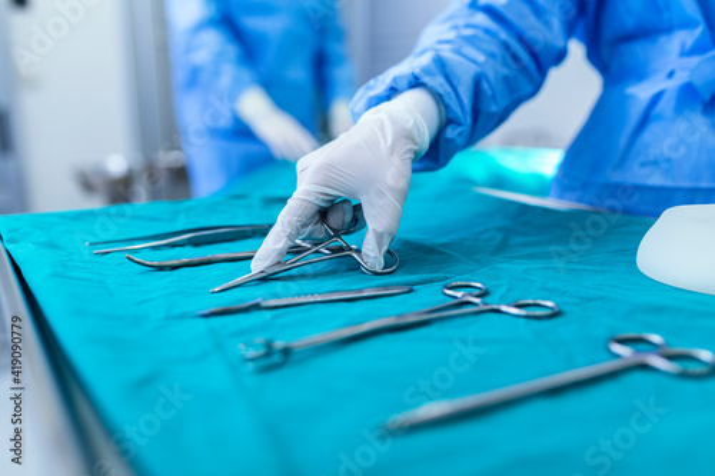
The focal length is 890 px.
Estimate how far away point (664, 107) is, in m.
0.750
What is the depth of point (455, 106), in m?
0.686
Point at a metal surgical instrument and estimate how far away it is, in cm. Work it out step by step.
Location: (399, 322)
Opposite edges: (245, 353), (551, 302)
Size in pixels = √((551 - 245)² + (353 - 302)²) = 310 px
Physical size ≈ 16.5 cm
Depth = focal length · physical size / size in pixels = 890 · 16.5 / 310 = 47.4 cm
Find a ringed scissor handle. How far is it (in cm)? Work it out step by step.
Location: (506, 309)
Opposite edges: (442, 288), (556, 313)
Size in pixels = √((556 - 442)² + (313 - 288)²) = 117 px
Physical size ≈ 6.9 cm
Depth = focal length · physical size / size in pixels = 890 · 6.9 / 117 = 52.5 cm
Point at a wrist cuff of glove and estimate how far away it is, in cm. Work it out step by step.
Location: (419, 115)
Opposite edges: (408, 90), (431, 142)
Size in pixels = √((431 - 408)² + (142 - 90)²) = 57 px
Physical size ≈ 4.2 cm
Depth = focal length · physical size / size in pixels = 890 · 4.2 / 57 = 65.6 cm
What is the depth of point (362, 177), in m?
0.624
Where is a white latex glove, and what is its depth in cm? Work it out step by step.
Location: (359, 177)
Opposite edges: (253, 270), (436, 100)
Size in pixels = √((436 - 253)² + (270 - 100)²) = 250 px
Physical size ≈ 17.6 cm
Depth = focal length · physical size / size in pixels = 890 · 17.6 / 250 = 62.7 cm
